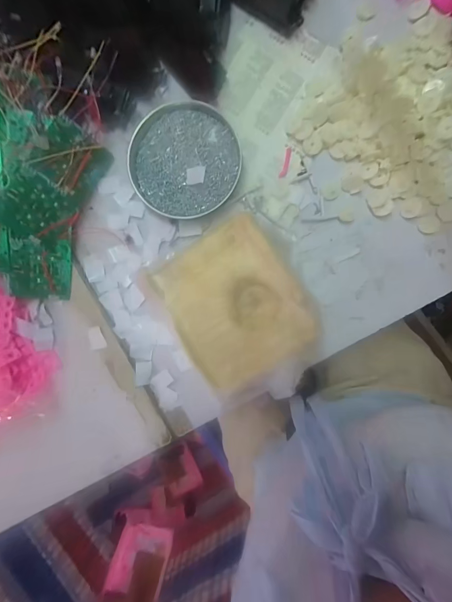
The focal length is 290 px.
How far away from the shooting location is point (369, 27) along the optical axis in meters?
0.33

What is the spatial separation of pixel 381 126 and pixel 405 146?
0.04 metres

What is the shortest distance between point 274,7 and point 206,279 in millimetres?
316

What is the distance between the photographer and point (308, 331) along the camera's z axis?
1.098ft

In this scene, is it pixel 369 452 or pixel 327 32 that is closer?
pixel 369 452

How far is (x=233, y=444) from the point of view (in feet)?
1.47

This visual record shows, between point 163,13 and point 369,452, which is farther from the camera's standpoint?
point 163,13

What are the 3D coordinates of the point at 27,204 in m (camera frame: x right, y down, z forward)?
(-0.230, -0.112, 0.341)

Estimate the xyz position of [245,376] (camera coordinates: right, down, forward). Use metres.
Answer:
(0.024, 0.091, 0.343)

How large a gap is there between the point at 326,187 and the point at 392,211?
0.08 meters

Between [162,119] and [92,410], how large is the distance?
15.32 inches

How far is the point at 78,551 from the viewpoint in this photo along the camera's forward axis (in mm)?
1076

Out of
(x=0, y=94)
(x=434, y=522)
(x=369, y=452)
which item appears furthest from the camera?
(x=0, y=94)

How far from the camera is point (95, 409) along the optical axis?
0.40m

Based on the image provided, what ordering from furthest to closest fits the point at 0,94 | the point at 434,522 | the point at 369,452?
the point at 0,94 > the point at 369,452 > the point at 434,522

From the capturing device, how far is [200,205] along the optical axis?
364 millimetres

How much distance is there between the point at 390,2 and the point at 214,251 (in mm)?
356

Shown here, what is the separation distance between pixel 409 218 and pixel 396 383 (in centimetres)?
22.2

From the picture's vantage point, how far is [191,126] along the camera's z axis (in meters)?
0.35

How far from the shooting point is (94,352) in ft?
1.25

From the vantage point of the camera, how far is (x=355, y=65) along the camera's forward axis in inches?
12.99

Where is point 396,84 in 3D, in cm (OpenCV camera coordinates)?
(19.4, -24.6, 32.1)

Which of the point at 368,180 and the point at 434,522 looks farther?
the point at 368,180
